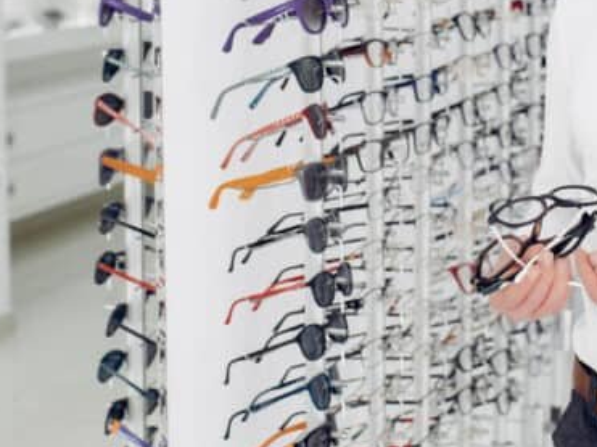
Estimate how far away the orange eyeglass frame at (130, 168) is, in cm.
197.0
